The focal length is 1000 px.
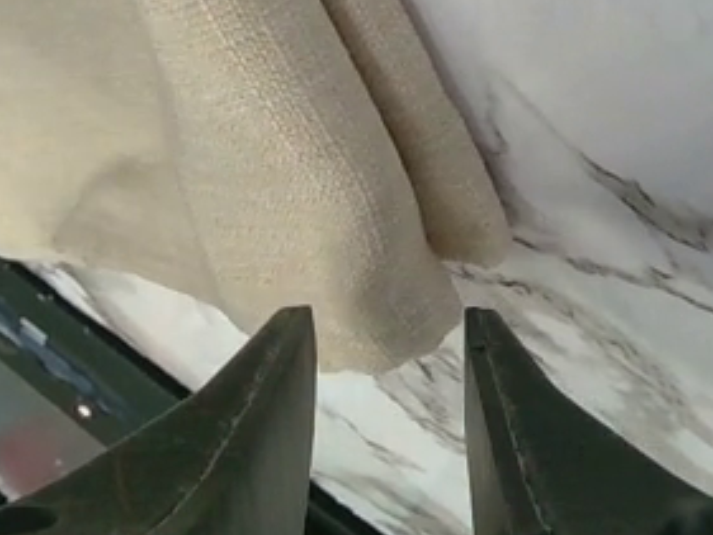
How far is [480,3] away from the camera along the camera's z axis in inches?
5.49

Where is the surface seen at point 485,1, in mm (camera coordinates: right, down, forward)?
(18, -38, 138)

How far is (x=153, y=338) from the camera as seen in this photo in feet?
1.138

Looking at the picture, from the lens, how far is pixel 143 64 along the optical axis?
205mm

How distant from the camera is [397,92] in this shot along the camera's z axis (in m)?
0.150

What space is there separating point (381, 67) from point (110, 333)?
0.267 m

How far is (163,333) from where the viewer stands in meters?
0.336

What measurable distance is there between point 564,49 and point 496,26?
0.037ft

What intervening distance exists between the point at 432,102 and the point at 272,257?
0.123 feet

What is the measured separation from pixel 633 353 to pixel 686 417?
1.6 centimetres

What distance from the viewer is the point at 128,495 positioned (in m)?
0.084

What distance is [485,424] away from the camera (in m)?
0.101

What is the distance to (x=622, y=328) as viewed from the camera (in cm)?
17.0

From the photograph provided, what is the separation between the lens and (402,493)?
293mm

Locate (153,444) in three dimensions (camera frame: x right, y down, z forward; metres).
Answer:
(-0.019, 0.017, 0.097)

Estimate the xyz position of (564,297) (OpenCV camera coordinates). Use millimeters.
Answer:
(37, 5, 175)

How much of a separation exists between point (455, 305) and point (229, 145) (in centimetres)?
4.9

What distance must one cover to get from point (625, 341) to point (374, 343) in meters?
0.044
